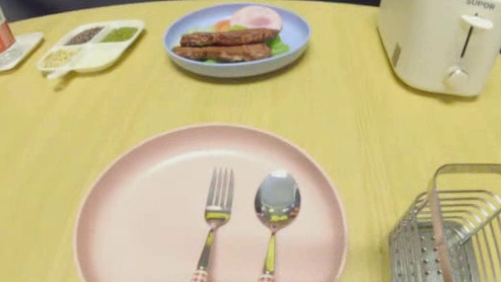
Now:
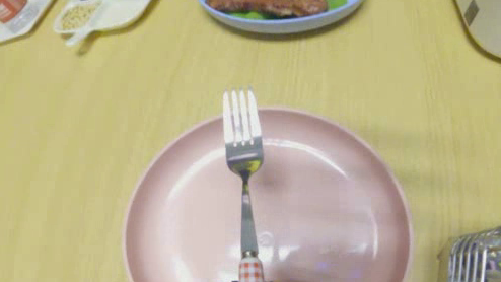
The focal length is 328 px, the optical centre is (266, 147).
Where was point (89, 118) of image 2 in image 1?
[59, 139]
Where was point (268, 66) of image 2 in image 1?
[218, 104]
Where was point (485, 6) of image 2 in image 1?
[406, 46]
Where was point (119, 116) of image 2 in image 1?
[86, 138]
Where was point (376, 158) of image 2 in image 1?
[308, 164]
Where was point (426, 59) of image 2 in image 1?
[357, 97]
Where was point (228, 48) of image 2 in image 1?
[187, 89]
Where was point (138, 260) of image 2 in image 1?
[86, 250]
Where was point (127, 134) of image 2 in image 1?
[91, 152]
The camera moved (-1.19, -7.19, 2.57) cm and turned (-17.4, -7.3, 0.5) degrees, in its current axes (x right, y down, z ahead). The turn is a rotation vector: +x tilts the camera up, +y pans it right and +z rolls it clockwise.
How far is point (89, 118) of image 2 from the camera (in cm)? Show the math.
In image 1: (59, 139)
Lens distortion: too large to triangulate
Depth ≈ 29.8 cm
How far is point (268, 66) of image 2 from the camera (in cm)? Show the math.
In image 1: (218, 104)
Lens distortion: too large to triangulate
Depth ≈ 30.7 cm
